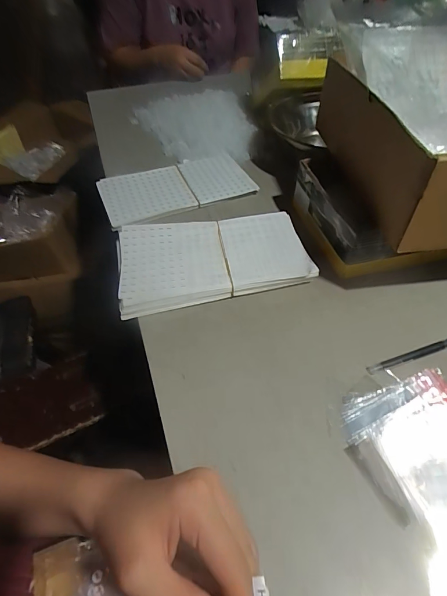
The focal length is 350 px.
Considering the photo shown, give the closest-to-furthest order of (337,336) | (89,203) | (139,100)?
1. (337,336)
2. (139,100)
3. (89,203)

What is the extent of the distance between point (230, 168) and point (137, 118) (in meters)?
0.404

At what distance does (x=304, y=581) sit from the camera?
0.255 m

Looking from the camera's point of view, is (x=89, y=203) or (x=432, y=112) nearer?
(x=432, y=112)

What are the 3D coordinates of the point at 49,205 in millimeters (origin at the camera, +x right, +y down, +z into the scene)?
(-601, -320, 1202)

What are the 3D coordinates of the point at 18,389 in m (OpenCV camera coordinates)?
(-0.402, 0.180, 0.684)

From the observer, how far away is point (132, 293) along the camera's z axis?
0.410 m

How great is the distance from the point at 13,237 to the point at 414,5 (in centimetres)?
121.6

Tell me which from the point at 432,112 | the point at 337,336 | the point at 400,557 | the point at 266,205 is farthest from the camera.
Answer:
the point at 266,205

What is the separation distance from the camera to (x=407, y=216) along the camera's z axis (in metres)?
0.333

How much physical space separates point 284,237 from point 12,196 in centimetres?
111.2

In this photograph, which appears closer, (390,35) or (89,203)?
(390,35)

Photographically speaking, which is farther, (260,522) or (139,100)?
(139,100)

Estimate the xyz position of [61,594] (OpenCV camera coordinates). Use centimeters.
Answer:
(-16.2, 29.7, 34.9)

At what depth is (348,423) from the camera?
0.316 metres

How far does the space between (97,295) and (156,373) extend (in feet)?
3.108

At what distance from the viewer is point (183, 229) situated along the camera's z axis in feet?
1.605

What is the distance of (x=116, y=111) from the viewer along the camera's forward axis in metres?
0.917

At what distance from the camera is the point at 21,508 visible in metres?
0.295

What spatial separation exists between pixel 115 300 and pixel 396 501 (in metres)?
1.109

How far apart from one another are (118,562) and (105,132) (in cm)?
98.7

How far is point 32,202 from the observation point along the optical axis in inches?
47.36

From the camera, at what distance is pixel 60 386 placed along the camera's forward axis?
68.7 centimetres
